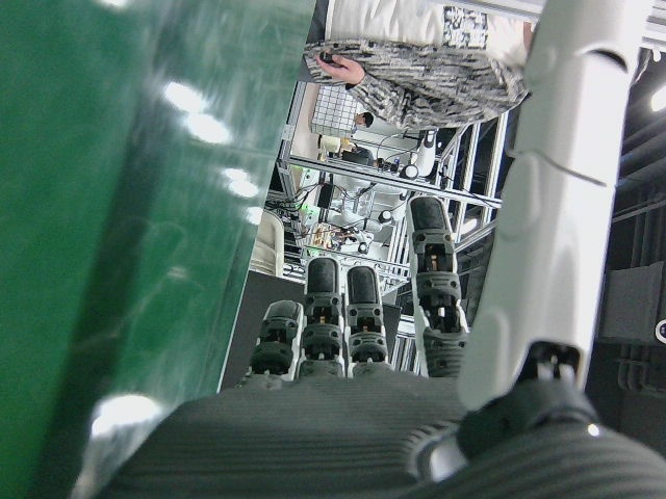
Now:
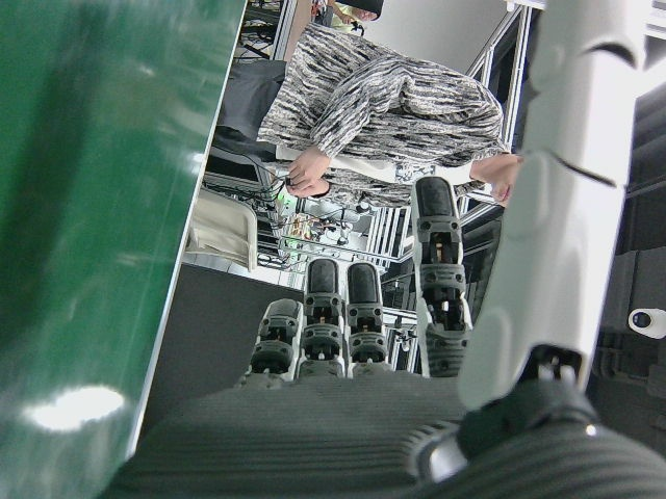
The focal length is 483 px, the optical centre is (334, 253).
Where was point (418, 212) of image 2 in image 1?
moved
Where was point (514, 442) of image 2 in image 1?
on the gripper
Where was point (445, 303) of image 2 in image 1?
moved
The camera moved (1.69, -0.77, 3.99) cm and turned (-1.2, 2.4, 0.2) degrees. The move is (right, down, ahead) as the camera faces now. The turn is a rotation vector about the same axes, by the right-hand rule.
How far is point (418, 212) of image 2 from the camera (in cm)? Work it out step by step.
Same point in image 1: it moved, so can't triangulate
Depth by eye ~ 20.9 cm
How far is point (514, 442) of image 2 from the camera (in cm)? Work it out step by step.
Same point in image 1: it moves with the camera, so can't triangulate
Depth by eye ~ 8.2 cm
